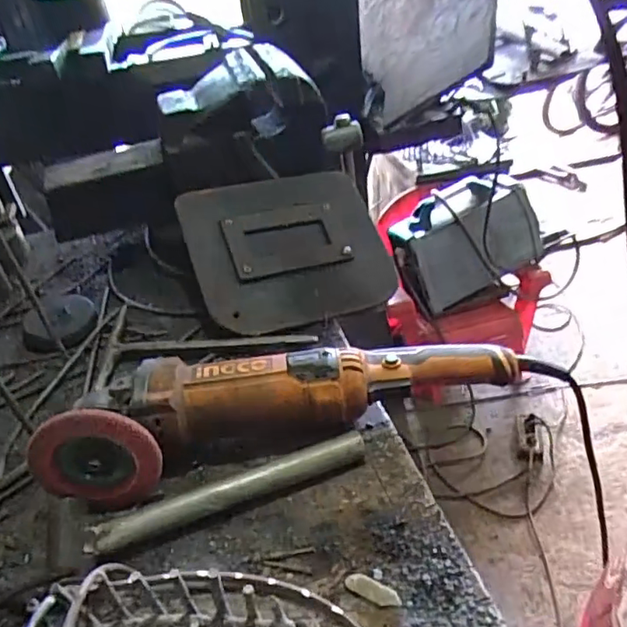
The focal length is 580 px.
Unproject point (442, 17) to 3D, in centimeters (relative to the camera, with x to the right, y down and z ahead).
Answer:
(25.9, -59.6, 117.5)

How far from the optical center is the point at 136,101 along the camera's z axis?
1270 millimetres

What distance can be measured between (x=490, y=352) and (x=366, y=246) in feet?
0.692

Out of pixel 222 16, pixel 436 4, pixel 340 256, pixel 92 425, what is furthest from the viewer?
pixel 222 16

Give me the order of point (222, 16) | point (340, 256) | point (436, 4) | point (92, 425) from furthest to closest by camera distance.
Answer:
point (222, 16), point (436, 4), point (340, 256), point (92, 425)

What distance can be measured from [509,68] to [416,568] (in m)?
1.408

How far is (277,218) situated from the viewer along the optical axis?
65.2 centimetres

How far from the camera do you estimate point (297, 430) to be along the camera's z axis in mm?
485

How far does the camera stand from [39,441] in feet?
1.390

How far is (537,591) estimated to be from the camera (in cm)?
123.8

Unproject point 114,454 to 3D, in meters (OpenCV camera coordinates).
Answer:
(-0.152, 0.108, 0.447)

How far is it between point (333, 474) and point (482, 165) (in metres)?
1.465

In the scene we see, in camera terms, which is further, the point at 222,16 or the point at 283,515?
the point at 222,16

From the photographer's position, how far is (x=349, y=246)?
65.1 cm

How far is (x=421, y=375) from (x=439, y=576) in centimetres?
15.9

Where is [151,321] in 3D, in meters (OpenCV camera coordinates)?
(-0.179, 0.009, 0.643)

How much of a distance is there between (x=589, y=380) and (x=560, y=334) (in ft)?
0.587

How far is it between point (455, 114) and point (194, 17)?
2.141ft

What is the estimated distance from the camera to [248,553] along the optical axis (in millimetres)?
422

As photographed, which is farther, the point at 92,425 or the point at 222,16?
the point at 222,16

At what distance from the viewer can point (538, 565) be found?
128.9 cm

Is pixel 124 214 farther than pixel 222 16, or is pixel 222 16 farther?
pixel 222 16

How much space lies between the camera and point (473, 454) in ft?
5.014
